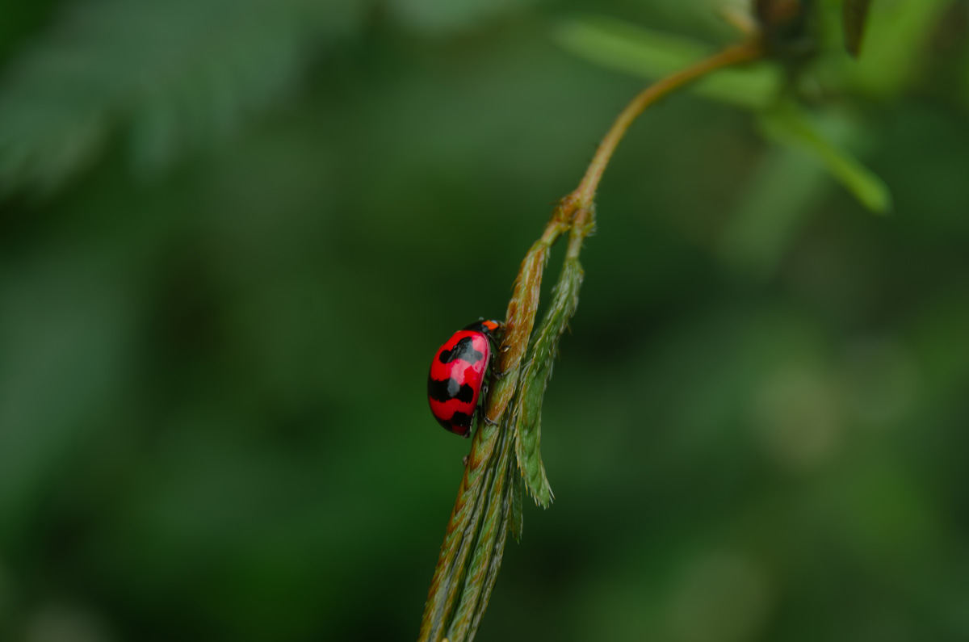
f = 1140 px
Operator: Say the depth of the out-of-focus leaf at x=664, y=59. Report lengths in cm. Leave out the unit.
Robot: 6.3
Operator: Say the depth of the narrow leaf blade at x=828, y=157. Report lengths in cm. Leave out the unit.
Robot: 5.3
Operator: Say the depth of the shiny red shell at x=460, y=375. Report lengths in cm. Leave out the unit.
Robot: 6.0
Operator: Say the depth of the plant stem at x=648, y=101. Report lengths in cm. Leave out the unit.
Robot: 4.6
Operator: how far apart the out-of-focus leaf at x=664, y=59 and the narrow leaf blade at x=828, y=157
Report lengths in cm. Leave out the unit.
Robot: 1.4
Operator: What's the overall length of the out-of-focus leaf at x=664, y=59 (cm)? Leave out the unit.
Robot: 1.3
